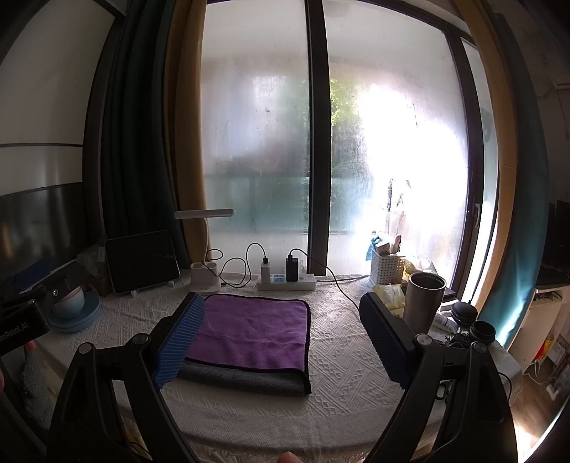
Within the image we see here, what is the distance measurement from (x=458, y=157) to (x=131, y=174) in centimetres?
141.5

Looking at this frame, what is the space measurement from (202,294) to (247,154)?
0.538 m

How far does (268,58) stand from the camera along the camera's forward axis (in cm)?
69.8

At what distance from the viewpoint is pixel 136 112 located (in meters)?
0.575

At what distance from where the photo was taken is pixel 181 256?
2.438 ft

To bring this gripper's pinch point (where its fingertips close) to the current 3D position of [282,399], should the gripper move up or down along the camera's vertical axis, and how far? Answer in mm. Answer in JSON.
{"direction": "down", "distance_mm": 243}

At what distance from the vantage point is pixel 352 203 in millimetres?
828

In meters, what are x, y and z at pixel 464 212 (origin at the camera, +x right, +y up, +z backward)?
(0.924, 0.107, -0.828)

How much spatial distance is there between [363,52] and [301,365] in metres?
1.110

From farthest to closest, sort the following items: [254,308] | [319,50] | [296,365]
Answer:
[319,50]
[254,308]
[296,365]

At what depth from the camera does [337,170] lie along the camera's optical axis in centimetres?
79.3

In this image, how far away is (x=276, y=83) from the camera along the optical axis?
73.1 cm

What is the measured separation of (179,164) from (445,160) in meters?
1.106

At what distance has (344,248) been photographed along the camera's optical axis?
2.868ft

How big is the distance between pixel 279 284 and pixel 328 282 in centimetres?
17.4

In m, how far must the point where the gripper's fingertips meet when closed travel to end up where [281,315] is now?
0.451

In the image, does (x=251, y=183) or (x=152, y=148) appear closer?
(x=152, y=148)

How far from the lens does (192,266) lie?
2.196 ft

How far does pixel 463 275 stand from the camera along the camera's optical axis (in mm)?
882

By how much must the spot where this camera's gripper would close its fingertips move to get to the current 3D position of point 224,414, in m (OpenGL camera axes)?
(-0.093, -0.253, -0.123)

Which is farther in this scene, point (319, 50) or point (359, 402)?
point (319, 50)

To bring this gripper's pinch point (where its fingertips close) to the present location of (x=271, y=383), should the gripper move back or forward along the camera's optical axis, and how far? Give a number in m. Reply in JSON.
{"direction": "forward", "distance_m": 0.178}

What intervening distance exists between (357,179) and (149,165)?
77.8 cm

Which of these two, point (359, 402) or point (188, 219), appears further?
point (188, 219)

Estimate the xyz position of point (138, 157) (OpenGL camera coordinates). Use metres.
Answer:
(-0.523, 0.275, -0.642)

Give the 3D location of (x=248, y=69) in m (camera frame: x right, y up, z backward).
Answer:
(-0.139, 0.672, -0.713)

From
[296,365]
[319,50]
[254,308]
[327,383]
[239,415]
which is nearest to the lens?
[239,415]
